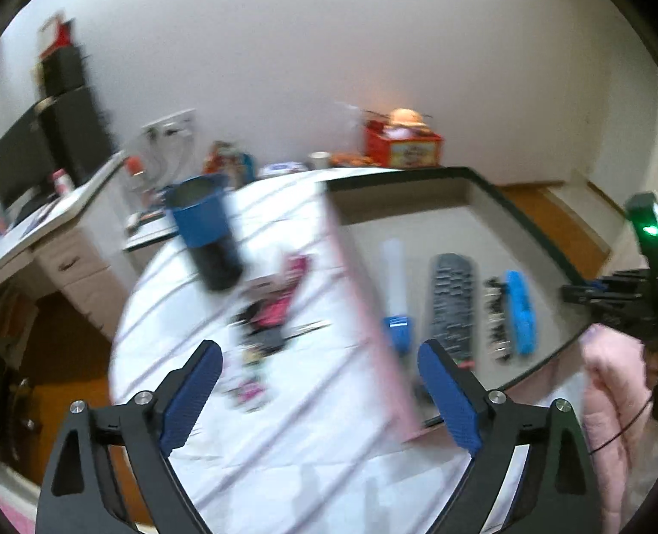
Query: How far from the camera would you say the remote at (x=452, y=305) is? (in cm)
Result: Estimated at 22.3 cm.
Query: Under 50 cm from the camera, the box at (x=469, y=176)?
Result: Yes
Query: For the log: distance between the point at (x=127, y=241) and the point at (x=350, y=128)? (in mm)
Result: Around 1116 mm.
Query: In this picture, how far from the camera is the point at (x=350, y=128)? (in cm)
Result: Somewhere near 114.3 cm.
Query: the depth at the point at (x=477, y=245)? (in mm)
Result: Maybe 303 mm.
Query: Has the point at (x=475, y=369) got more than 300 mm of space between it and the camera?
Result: No
